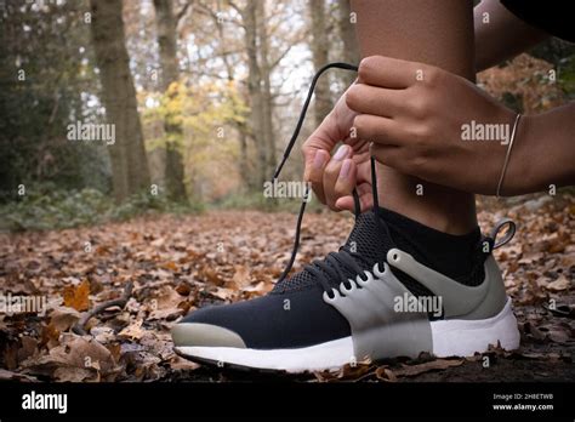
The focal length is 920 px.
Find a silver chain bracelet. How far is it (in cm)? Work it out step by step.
Location: (507, 154)
Edge pixels: (497, 197), (519, 113)
Size in pixels = √((519 − 497)² + (197 − 113)²) = 87 px
True size ≈ 6.7 cm
Distance from the camera = focal length × true size / size in pixels = 920 × 6.7 / 87 = 70.9 cm
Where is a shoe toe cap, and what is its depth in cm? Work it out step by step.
Location: (205, 336)
Edge pixels: (172, 332), (243, 340)
Size in pixels = √((243 − 172)² + (340 − 332)²) = 71 px
True size ≈ 5.6 cm
Distance from the camera = focal length × true size / size in pixels = 920 × 5.6 / 71 = 72.6 cm
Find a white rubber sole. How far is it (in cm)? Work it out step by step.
Location: (343, 347)
Edge pixels: (181, 354), (518, 330)
Size in pixels = √((518 − 181)² + (354 − 330)²) = 338 px
True size ≈ 27.3 cm
Distance from the camera = focal length × true size / size in pixels = 920 × 27.3 / 338 = 74.3 cm
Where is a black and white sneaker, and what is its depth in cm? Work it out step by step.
Location: (357, 307)
Edge pixels: (172, 331), (502, 288)
Size in pixels = √((502 − 172)² + (331 − 288)²) = 333 px
True size ≈ 26.9 cm
Distance from the camera = focal length × true size / size in pixels = 920 × 26.9 / 333 = 74.3 cm
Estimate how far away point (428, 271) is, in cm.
73.9
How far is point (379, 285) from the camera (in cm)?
73.8
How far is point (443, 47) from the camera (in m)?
0.711
